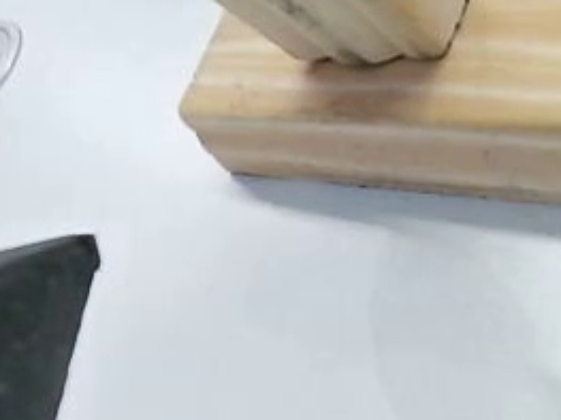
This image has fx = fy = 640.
**Question:** Checking: how far is the point at 353,37 from my camera right now?
A: 10 cm
B: 14 cm
**Answer:** B

**Question:** distance camera the point at 231,295
A: 30 cm
B: 17 cm
**Answer:** B

**Question:** From the camera, how far is the point at 344,291?
A: 8 cm
B: 16 cm
**Answer:** B

**Question:** Tell me the distance from the camera to the point at 457,229.
A: 9 cm
B: 15 cm
**Answer:** B

